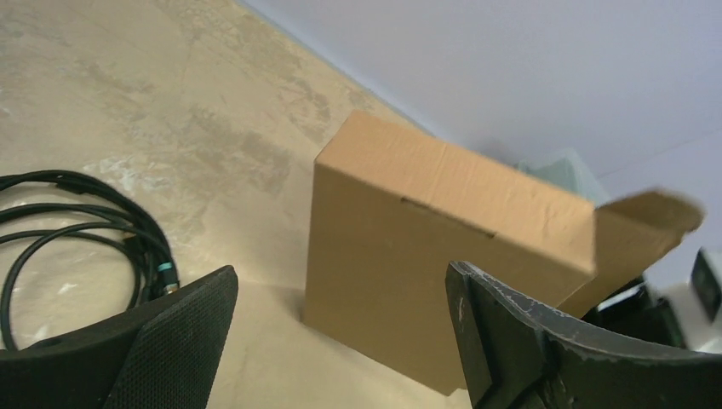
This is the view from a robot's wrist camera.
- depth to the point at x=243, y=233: 0.434 metres
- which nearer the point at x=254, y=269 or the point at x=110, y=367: the point at x=110, y=367
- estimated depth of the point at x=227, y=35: 0.525 metres
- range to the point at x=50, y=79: 0.357 metres
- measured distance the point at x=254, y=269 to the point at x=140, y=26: 0.326 metres
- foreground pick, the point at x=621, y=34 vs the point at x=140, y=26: the point at x=140, y=26
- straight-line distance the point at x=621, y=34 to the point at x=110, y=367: 0.799 metres
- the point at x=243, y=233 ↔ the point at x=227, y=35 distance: 0.300 metres
